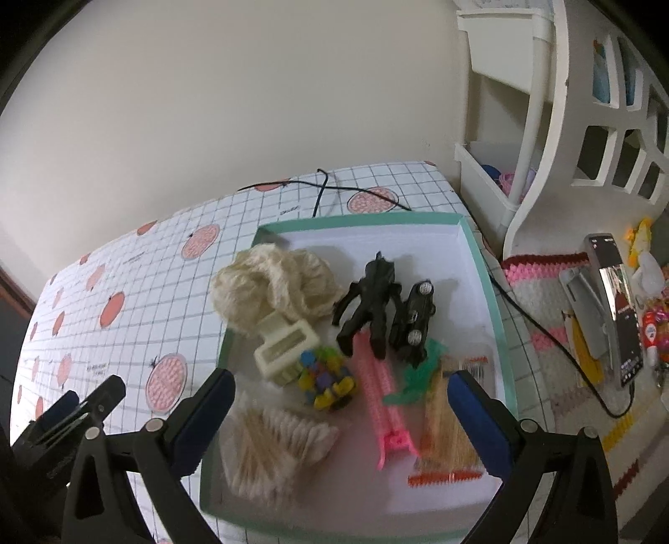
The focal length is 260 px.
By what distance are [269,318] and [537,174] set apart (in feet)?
0.86

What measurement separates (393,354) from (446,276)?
0.336 feet

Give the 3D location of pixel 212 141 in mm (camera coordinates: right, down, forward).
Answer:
(-226, -275, 361)

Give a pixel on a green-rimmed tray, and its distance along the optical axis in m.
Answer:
(481, 273), 0.211 m

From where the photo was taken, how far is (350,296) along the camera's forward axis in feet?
0.68

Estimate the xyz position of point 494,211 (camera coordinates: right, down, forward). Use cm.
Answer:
(23.7, -12.7, 32.7)

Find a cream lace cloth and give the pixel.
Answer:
[271, 289]

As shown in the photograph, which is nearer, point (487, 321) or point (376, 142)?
point (487, 321)

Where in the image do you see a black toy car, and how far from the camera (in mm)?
(413, 320), 185 mm

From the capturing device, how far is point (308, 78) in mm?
298

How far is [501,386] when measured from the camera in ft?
0.53

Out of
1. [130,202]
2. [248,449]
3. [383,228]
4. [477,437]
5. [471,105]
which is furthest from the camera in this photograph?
[130,202]

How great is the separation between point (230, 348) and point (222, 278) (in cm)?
6.0

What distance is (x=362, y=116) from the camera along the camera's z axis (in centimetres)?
36.1

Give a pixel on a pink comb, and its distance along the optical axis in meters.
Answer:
(378, 395), 0.166 meters

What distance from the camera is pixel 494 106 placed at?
0.32 meters

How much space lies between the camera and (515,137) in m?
0.37

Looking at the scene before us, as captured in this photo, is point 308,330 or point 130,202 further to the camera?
point 130,202

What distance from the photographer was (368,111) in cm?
35.3

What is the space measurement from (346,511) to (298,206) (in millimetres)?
354

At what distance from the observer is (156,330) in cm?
26.1
